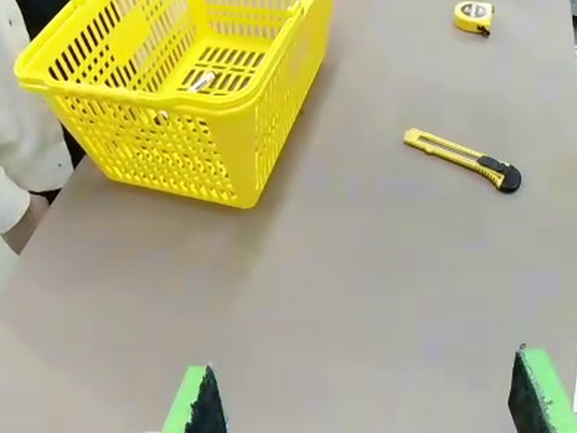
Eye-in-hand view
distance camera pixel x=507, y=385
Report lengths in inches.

Around 16.9 in.

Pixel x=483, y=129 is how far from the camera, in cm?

60.8 cm from the camera.

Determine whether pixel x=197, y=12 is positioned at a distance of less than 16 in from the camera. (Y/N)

N

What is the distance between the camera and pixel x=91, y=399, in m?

Roughly 0.456 m from the viewpoint.

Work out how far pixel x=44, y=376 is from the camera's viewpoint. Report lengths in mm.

Around 472 mm.

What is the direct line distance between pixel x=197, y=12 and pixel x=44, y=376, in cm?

Straight line: 51.0 cm.

